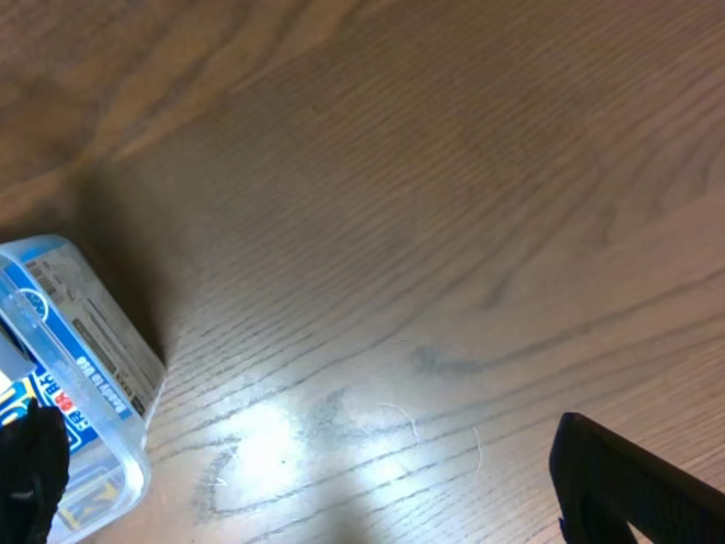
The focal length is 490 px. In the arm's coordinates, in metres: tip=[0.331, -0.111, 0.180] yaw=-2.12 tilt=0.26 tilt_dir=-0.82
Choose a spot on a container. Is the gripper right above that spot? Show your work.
Container: pixel (29, 278)
Spot straight below the gripper: (286, 270)
Gap right in the image ≈ -0.109 m
Gap up in the image ≈ 0.011 m
Image right, in the arm's axes = (cos(yaw), sin(yaw)) = (cos(-2.12), sin(-2.12)) = (-0.522, -0.853)
Image up, in the arm's axes = (-sin(yaw), cos(yaw)) = (0.853, -0.522)
Move = gap right * image right + gap up * image up = -0.109 * (-0.522, -0.853) + 0.011 * (0.853, -0.522) = (0.066, 0.087) m
New position = tip + move = (0.331, -0.111) + (0.066, 0.087) = (0.397, -0.024) m
Distance to move = sqrt(0.066^2 + 0.087^2) = 0.109 m
Lined up (within 0.02 m)? 0.109 >= 0.02, so no
